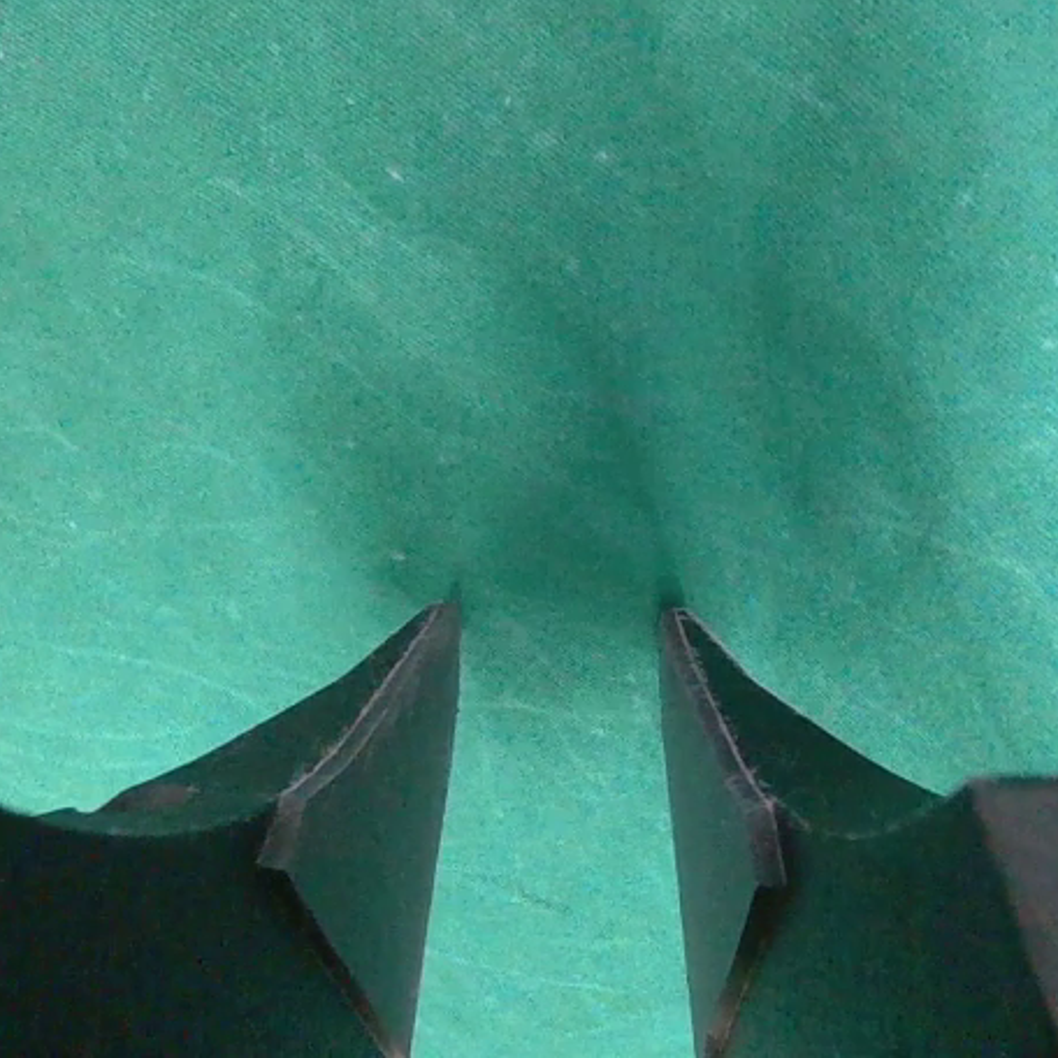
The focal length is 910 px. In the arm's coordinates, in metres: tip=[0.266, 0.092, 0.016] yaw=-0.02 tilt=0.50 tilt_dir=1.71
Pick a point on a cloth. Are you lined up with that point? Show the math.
Cloth: pixel (866, 293)
Spot straight below the gripper: (561, 616)
Gap right in the picture ≈ 0.044 m
Gap up in the picture ≈ 0.054 m
Picture right, in the arm's axes = (cos(yaw), sin(yaw)) = (cos(-0.02), sin(-0.02)) = (1.000, -0.020)
Picture up, in the arm's axes = (-sin(yaw), cos(yaw)) = (0.020, 1.000)
Move = gap right × picture right + gap up × picture up = 0.044 × (1.000, -0.020) + 0.054 × (0.020, 1.000) = (0.045, 0.053) m
Target = tip + move = (0.266, 0.092) + (0.045, 0.053) = (0.311, 0.145) m
Distance to move = √(0.045² + 0.053²) = 0.070 m
Lined up (within 0.02 m)? 0.070 ≥ 0.02, so no
